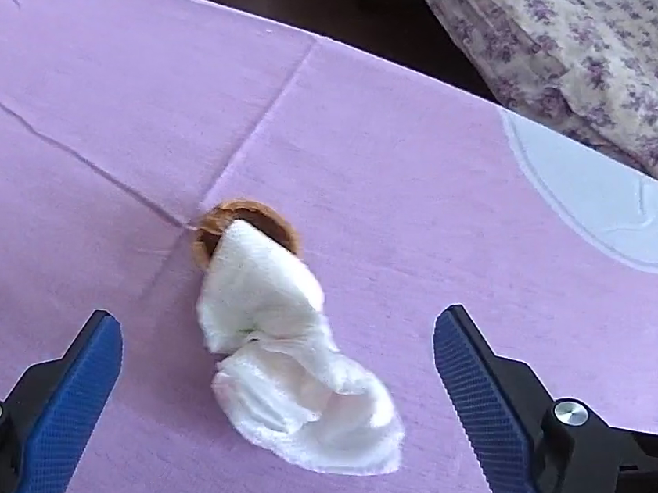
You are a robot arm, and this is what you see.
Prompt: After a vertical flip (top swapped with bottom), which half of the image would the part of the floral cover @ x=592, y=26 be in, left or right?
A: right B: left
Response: A

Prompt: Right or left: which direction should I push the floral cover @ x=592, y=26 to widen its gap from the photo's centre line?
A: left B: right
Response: B

